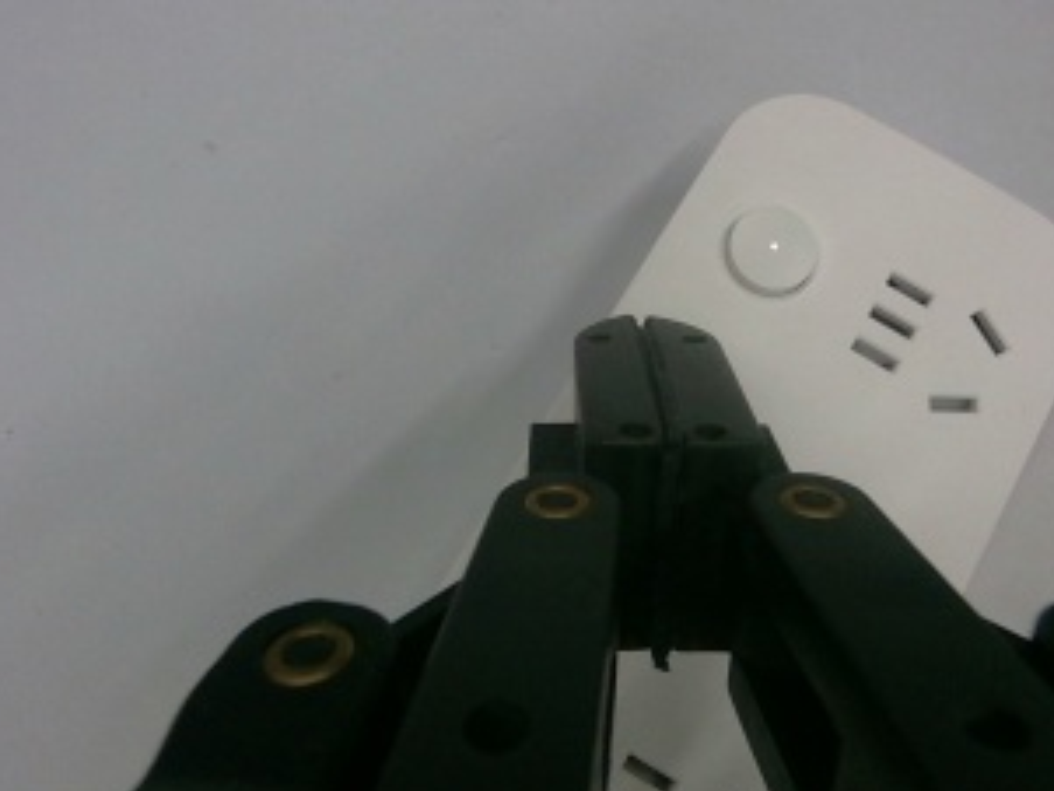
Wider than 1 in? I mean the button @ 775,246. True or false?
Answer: False.
